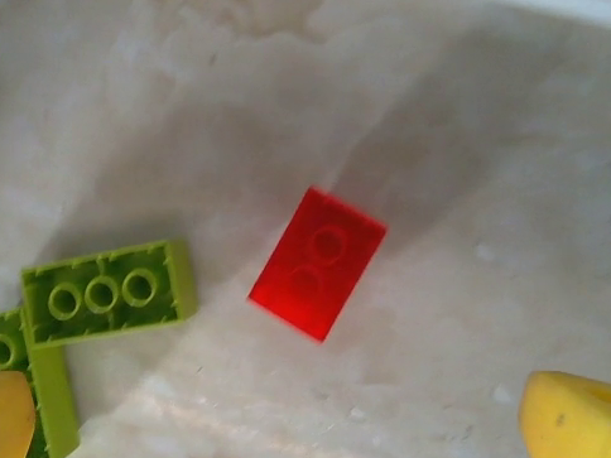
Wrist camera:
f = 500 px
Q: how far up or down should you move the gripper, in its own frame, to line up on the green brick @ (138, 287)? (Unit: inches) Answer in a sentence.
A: In the gripper's own frame, the vertical correction needed to align with the green brick @ (138, 287) is 1.6 inches down.
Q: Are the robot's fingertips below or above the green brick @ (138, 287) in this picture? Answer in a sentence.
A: The robot's fingertips appear below the green brick @ (138, 287) in the picture.
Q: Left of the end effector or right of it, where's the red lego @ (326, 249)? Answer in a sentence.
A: With respect to the fingers, the red lego @ (326, 249) is located on the right.
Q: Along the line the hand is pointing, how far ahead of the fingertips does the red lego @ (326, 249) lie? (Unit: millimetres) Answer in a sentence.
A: Projected onto the approach axis, the distance from the fingertips to the red lego @ (326, 249) comes to 86 millimetres.
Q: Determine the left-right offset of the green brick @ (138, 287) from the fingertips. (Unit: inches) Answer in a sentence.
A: The off-center distance of the green brick @ (138, 287) from the gripper centerline is 2.1 inches left.
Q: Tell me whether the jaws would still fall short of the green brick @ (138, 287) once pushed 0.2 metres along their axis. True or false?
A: false
